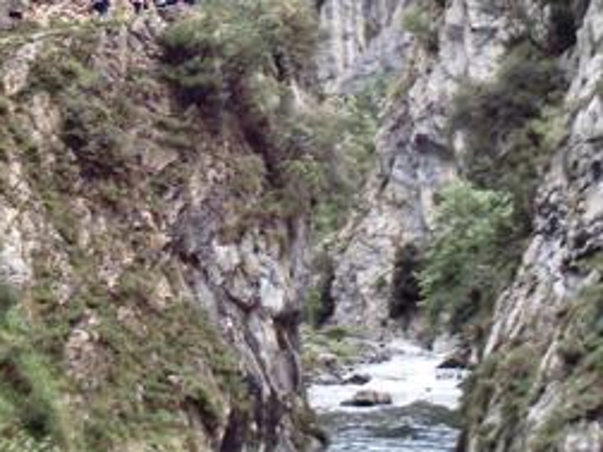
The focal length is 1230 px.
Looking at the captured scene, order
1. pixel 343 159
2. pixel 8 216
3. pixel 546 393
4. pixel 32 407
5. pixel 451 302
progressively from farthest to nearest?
pixel 451 302 → pixel 343 159 → pixel 546 393 → pixel 8 216 → pixel 32 407

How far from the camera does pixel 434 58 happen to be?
7601cm

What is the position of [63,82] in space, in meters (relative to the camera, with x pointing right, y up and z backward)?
(-6.23, 3.76, -31.62)

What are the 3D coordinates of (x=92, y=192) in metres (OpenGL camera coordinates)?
(-5.41, 0.86, -31.36)

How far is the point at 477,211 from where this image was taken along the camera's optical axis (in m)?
47.2

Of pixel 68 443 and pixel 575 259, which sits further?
pixel 575 259

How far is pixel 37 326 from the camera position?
2604 centimetres

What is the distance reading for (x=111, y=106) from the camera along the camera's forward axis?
33.0 metres

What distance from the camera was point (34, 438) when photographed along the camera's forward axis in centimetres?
2098

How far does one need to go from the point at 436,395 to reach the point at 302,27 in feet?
63.6

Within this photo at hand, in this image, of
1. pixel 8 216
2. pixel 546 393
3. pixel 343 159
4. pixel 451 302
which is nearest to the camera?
pixel 8 216

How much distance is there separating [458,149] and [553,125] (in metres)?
27.0

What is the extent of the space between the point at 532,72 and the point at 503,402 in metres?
18.5

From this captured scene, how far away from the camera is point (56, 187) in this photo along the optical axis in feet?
99.0

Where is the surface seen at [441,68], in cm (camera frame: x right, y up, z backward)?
(838, 955, -7507)

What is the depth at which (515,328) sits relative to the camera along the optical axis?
127 ft

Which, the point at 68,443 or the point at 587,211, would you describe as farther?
the point at 587,211

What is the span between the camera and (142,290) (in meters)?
30.9

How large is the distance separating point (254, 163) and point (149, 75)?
4.68 metres

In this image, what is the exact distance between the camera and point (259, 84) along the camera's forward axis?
124 ft

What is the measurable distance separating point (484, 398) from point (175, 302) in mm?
10454

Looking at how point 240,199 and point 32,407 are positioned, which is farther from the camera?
point 240,199

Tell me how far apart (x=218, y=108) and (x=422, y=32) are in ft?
135
